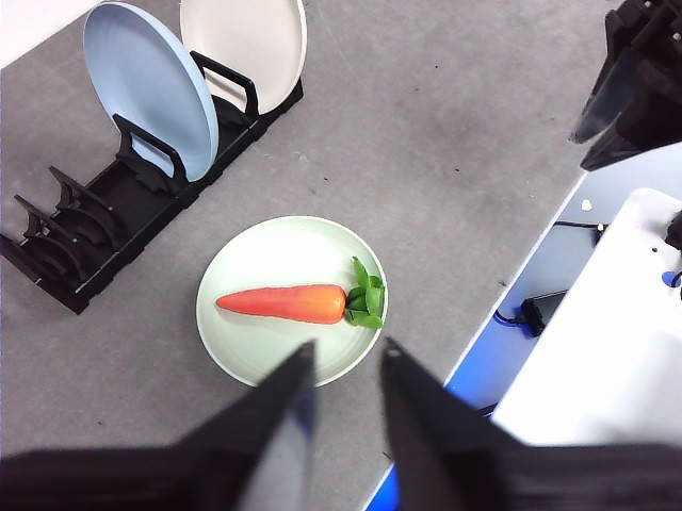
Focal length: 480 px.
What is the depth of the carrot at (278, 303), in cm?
52.5
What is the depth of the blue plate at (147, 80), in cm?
52.5
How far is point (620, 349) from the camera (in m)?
0.489
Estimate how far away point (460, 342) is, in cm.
50.5
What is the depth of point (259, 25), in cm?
61.5
